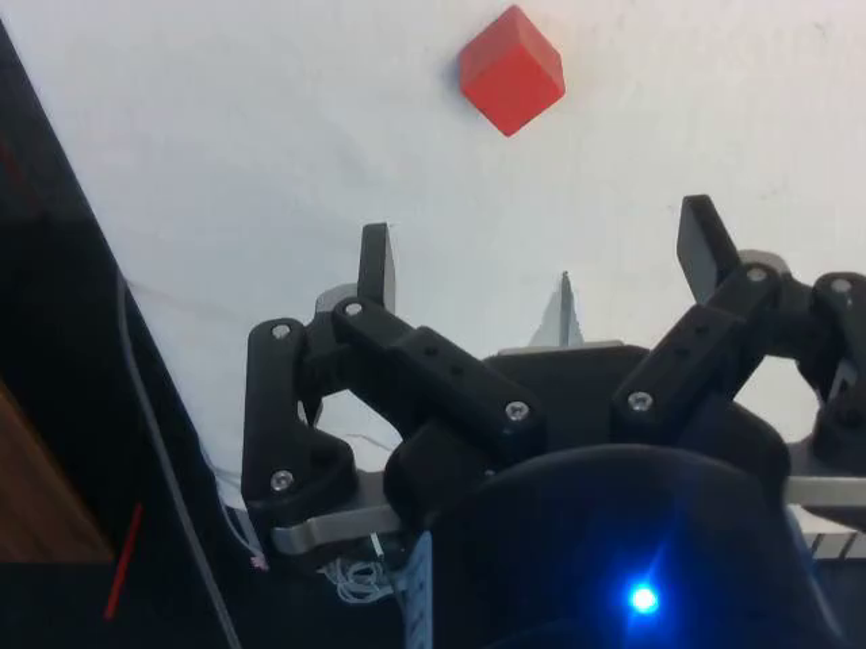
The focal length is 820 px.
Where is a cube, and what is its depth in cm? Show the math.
Position in the image: (509, 69)
Edges: (478, 35), (542, 112)
Size in the image = sqrt((542 - 478)^2 + (112 - 35)^2) = 100 px
Actual size: about 6.8 cm
Distance from the camera = focal length * actual size / size in the image = 820 * 6.8 / 100 = 55.8 cm
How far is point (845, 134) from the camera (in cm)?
59.6
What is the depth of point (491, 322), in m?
0.744
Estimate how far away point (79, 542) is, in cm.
112.1
